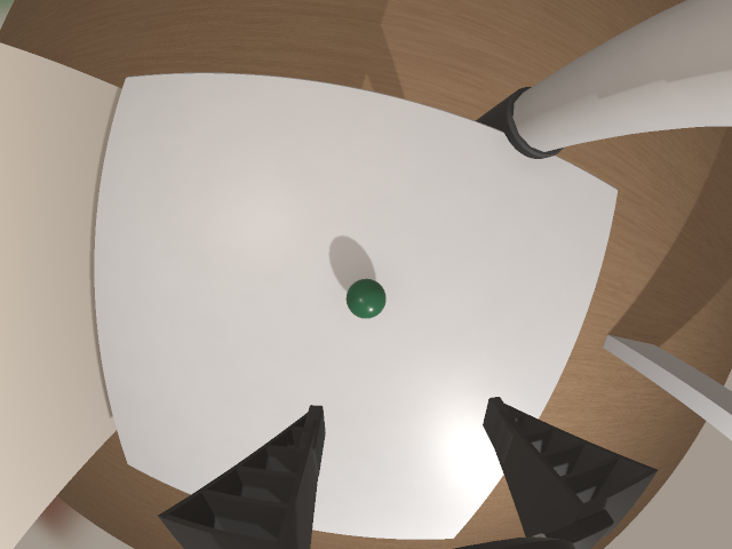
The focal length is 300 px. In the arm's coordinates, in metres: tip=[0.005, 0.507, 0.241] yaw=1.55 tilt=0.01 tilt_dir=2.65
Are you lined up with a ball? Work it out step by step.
Ball: pixel (366, 299)
Where the gripper would land: (379, 289)
Offset right in the picture ≈ -0.014 m
Offset up in the picture ≈ -0.007 m
Picture right, in the arm's axes = (cos(yaw), sin(yaw)) = (cos(1.55), sin(1.55)) = (0.021, 1.000)
Picture up, in the arm's axes = (-sin(yaw), cos(yaw)) = (-1.000, 0.021)
Move = offset right × picture right + offset up × picture up = -0.014 × (0.021, 1.000) + (-0.007) × (-1.000, 0.021) = (0.007, -0.014) m
New position = tip + move = (0.005, 0.507) + (0.007, -0.014) = (0.012, 0.493) m
Distance to move = √(0.007² + (-0.014)²) = 0.016 m
Lined up (within 0.02 m)? 0.016 < 0.02, so yes
